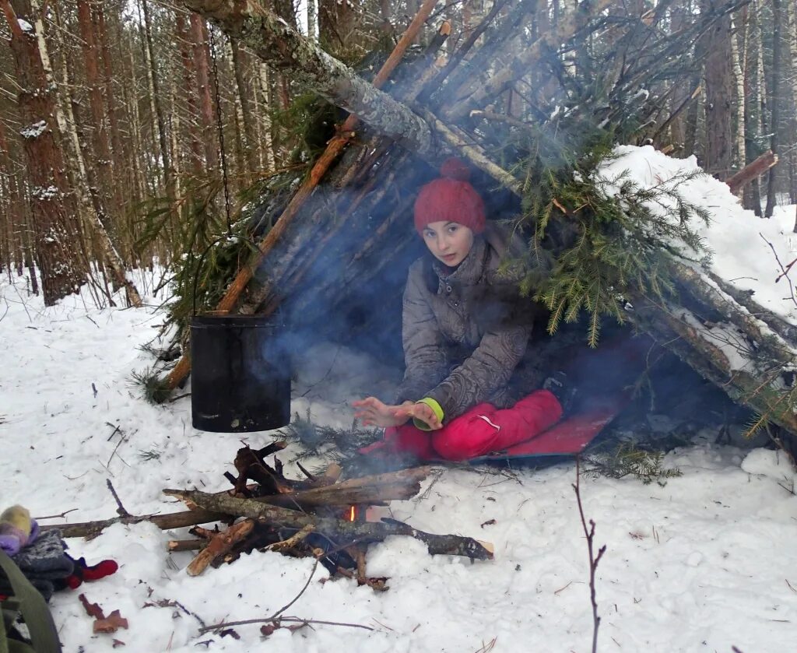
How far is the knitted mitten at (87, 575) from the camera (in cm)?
174.4
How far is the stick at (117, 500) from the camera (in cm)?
212.9
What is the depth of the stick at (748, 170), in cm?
348.4
